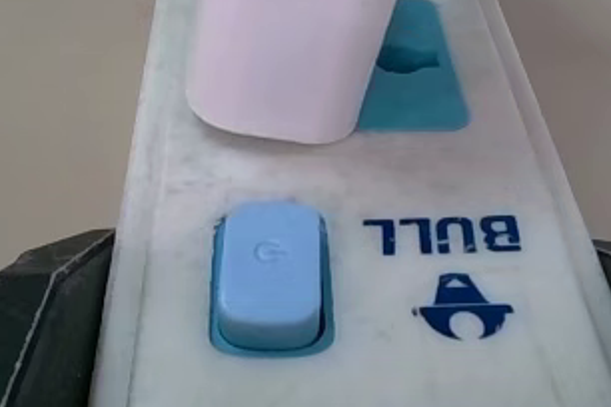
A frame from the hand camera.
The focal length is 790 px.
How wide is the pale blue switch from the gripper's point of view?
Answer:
Approx. 1.1 cm
